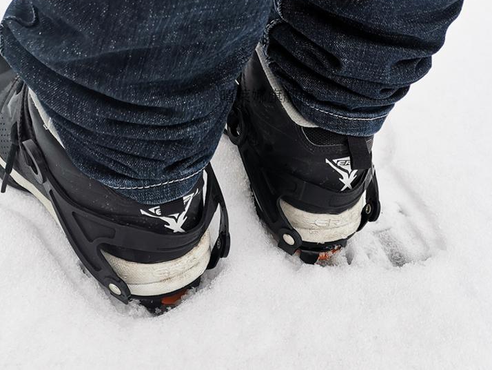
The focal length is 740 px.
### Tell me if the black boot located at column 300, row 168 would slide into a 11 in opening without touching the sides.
yes

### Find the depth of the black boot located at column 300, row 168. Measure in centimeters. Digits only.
66.7

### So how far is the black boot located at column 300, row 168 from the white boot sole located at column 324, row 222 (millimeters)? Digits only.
54

